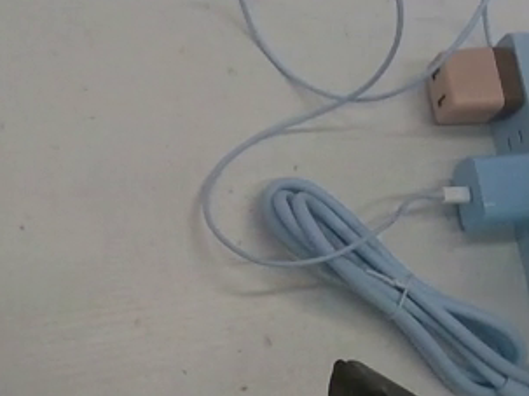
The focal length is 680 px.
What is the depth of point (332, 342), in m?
0.377
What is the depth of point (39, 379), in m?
0.339
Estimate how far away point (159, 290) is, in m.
0.364
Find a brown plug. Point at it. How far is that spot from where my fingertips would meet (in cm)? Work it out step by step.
Where the fingertips would meet: pixel (132, 374), depth ≈ 14.8 cm
Brown plug: pixel (475, 89), depth ≈ 40.0 cm
Ahead = object depth − fingertip depth = 40.0 − 14.8 = 25.2 cm
Right of the fingertips ≈ 18.9 cm
Down from the fingertips ≈ -12.6 cm
Total distance = √(ahead² + right² + down²) = √(25.2² + 18.9² + (-12.6)²) = 33.9 cm
